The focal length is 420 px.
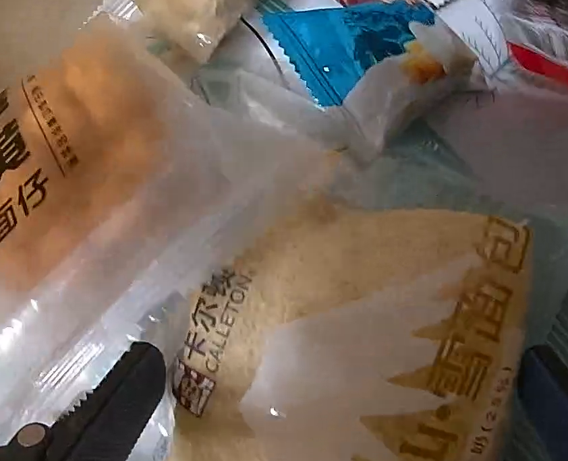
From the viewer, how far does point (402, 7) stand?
123 millimetres

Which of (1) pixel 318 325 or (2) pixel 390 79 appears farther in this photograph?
(2) pixel 390 79

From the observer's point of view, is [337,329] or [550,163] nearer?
[337,329]

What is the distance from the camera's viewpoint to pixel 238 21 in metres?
0.127

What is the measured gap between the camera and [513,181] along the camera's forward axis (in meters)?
0.115

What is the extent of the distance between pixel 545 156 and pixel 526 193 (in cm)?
1.7

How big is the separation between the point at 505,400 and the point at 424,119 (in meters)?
0.085

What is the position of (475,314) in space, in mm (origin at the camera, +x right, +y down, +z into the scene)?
(42, 19, 85)

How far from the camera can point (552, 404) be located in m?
0.075

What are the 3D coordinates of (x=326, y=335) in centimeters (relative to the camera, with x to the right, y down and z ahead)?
(0.9, 2.4, 9.1)

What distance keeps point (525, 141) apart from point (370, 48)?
0.195 ft

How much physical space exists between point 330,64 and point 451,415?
0.335 ft

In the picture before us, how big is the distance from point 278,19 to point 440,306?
102 millimetres

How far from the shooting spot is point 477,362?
0.083m

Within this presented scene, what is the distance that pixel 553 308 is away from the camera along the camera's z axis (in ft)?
0.349

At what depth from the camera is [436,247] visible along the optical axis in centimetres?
9.0

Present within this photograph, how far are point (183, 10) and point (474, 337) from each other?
0.127 metres

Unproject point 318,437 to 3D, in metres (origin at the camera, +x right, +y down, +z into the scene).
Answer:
(0.007, 0.047, 0.085)

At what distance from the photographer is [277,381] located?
0.092 m

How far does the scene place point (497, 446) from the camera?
0.082 m
